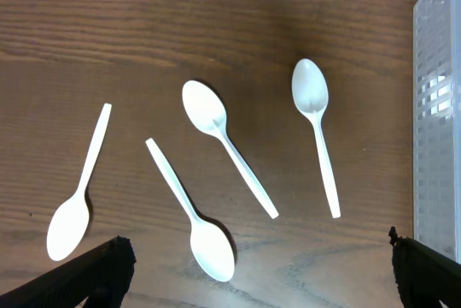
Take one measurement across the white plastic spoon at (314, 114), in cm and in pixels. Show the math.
Actual size ≈ 17.1 cm
Opposite edges: (303, 59), (335, 217)
Apparent size = sqrt((335 - 303)^2 + (217 - 59)^2) = 161 px
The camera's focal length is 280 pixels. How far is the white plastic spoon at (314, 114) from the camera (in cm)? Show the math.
Distance from the camera = focal length * actual size / apparent size = 280 * 17.1 / 161 = 29.7 cm
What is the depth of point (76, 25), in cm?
32.0
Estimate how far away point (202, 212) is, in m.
0.29
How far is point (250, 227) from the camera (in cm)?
29.3
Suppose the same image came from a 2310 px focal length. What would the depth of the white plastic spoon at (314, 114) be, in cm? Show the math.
Distance from the camera = focal length * actual size / apparent size = 2310 * 17.1 / 161 = 245.3 cm
